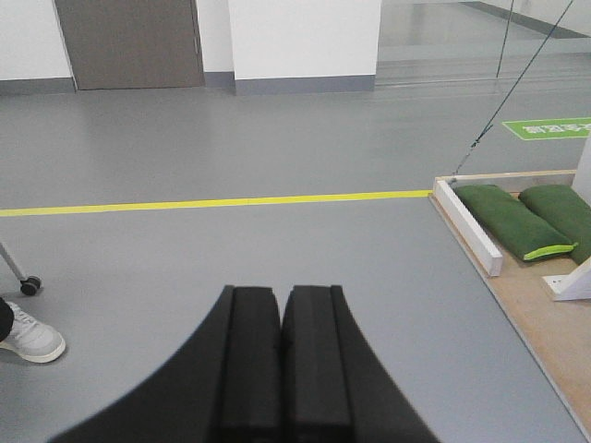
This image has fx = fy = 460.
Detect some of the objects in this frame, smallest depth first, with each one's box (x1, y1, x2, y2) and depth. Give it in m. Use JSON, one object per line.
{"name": "white sneaker", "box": [0, 302, 66, 363], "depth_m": 1.210}
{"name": "wooden platform", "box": [431, 197, 591, 442], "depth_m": 1.226}
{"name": "green pillow", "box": [455, 185, 574, 262], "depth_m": 1.471}
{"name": "green pillow", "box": [519, 185, 591, 264], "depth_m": 1.618}

